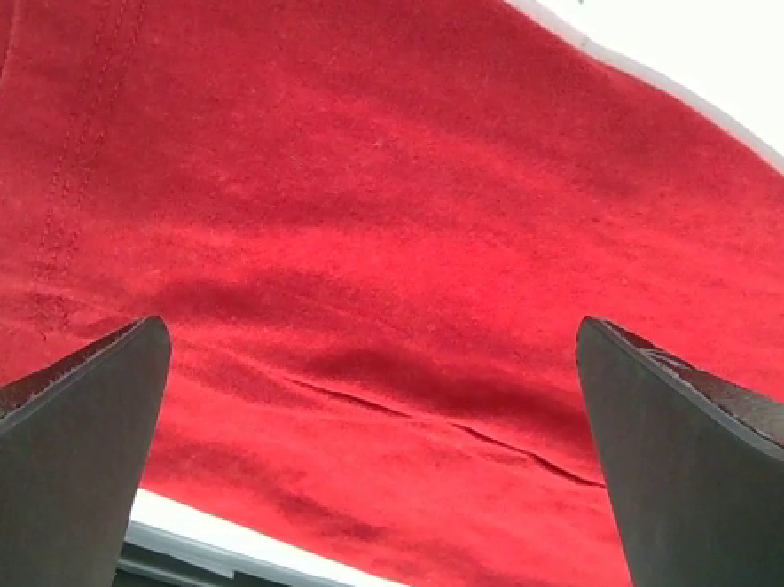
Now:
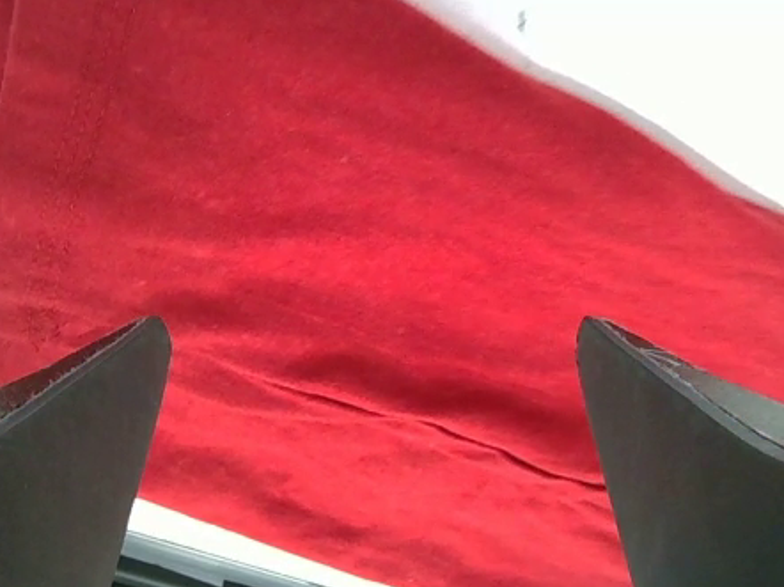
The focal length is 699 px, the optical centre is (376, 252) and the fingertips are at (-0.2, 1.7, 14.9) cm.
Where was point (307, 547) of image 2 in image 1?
[323, 545]
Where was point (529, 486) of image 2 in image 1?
[558, 491]
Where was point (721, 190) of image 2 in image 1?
out of view
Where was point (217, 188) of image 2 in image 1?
[239, 172]
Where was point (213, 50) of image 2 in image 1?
[239, 19]
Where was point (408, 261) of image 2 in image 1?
[443, 254]
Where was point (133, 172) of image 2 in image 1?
[149, 153]
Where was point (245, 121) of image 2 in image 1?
[272, 99]
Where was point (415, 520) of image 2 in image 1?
[436, 520]
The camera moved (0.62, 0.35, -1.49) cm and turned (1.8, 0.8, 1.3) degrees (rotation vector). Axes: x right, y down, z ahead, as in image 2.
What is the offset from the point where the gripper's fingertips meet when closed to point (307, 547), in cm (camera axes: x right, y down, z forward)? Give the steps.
Same point in image 1: (323, 545)
Lens distortion: small
Without the rotation = (323, 545) rotated by (-1.8, -0.8, -1.3) degrees = (319, 573)
Parallax in y = 573 − 547 = 26 px
Pixels from centre = 573 − 252 = 321 px
Depth = (focal length × move down − pixels from centre × move ahead) / parallax = (699 × 0.35 − 321 × (-1.49)) / 26 = (244.65 − (-478.29)) / 26 = 722.94 / 26 = 27.8 cm
Right of the camera = (x − centre x) × depth / focal length = (307 − 376) × 27.8 / 699 = -2.7 cm
Down from the camera = (y − centre y) × depth / focal length = (547 − 252) × 27.8 / 699 = 11.7 cm
Offset = (right, down, depth) − fingertips = (-2.7, 11.7, 27.8) − (-0.2, 1.7, 14.9) = (-2.5, 10.0, 12.9) cm
Would closing now pinch that exact spot? no
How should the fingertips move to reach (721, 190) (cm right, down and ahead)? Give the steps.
Same point in image 1: out of view, so can't triangulate
Depth by eye ≈ 17.9 cm
Right of the camera = (x − centre x) × depth / focal length = (721 − 376) × 17.9 / 699 = 8.8 cm
Down from the camera = (y − centre y) × depth / focal length = (190 − 252) × 17.9 / 699 = -1.6 cm
Offset = (right, down, depth) − fingertips = (8.8, -1.6, 17.9) − (-0.2, 1.7, 14.9) = (9.0, -3.3, 3.0) cm
Would closing now pinch that exact spot? no
